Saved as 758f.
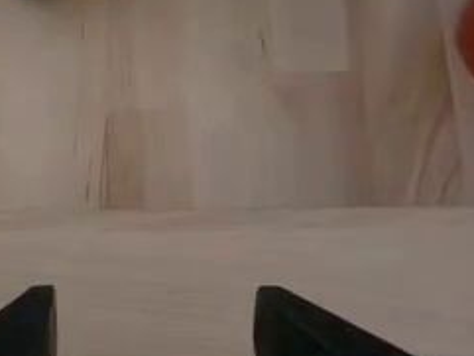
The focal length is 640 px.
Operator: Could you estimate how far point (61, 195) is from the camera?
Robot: 33.0 cm
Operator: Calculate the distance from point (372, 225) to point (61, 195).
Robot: 15.5 cm
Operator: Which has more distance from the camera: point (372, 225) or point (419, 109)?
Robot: point (419, 109)
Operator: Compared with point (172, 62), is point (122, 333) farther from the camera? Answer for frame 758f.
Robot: no
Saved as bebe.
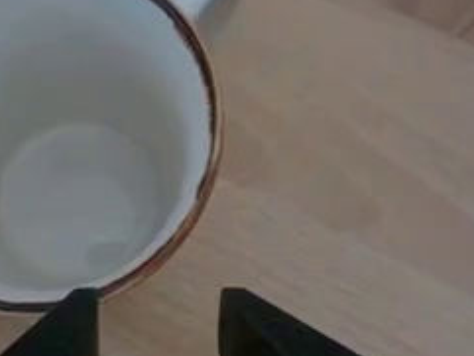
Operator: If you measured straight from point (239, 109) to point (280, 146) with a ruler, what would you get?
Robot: 2.4 cm
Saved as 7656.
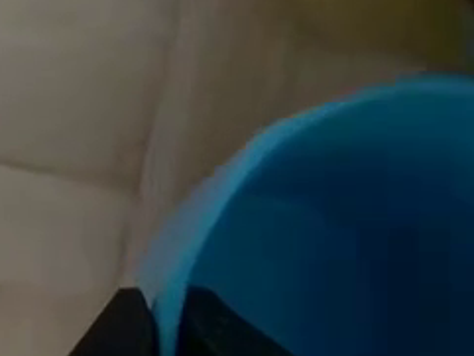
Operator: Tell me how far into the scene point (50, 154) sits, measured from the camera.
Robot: 23.0 cm
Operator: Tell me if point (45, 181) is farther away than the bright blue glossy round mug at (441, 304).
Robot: yes
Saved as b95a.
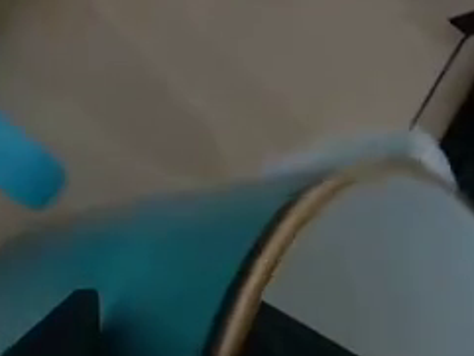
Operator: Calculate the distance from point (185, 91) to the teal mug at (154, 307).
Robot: 14.8 cm
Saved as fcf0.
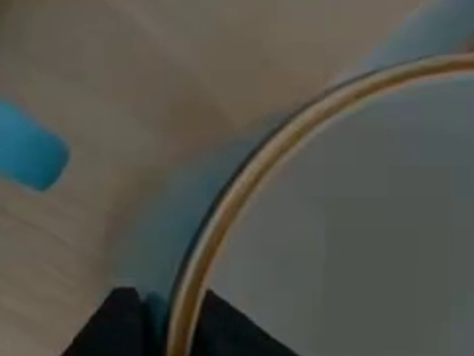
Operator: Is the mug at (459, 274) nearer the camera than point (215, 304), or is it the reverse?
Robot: point (215, 304)
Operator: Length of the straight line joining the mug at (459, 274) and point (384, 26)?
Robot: 13.9 cm
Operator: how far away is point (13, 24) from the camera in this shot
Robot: 20.8 cm
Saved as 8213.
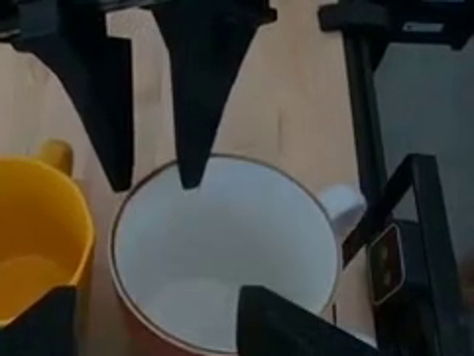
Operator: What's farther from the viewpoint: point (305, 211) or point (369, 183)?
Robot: point (369, 183)
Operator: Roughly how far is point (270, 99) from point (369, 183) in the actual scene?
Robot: 10.2 cm
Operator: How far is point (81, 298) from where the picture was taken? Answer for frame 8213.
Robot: 29.2 cm
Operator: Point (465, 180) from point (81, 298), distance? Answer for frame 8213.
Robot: 140.3 cm
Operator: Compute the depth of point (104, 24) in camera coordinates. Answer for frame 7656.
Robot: 22.4 cm
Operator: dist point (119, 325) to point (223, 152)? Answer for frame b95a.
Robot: 14.4 cm
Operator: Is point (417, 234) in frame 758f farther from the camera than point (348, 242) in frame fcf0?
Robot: yes
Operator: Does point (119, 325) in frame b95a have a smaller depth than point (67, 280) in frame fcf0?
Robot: yes
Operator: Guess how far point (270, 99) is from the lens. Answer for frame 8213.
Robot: 53.0 cm
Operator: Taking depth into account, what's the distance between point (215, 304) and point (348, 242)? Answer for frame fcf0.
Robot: 3.7 cm
